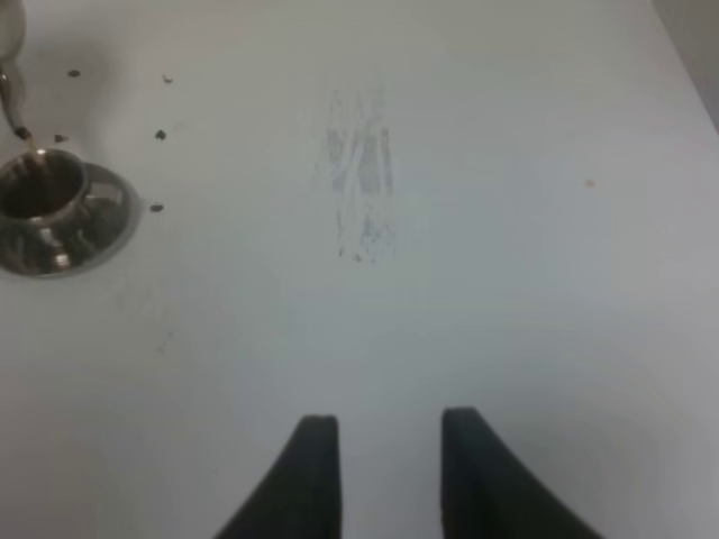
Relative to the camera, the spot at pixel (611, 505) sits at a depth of 339 mm.
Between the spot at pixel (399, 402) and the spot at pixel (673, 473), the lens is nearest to the spot at pixel (673, 473).
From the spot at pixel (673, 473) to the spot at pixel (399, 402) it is 273 mm.
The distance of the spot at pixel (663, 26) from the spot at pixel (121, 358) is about 499 mm.
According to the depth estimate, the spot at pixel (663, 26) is 570 mm from the camera.
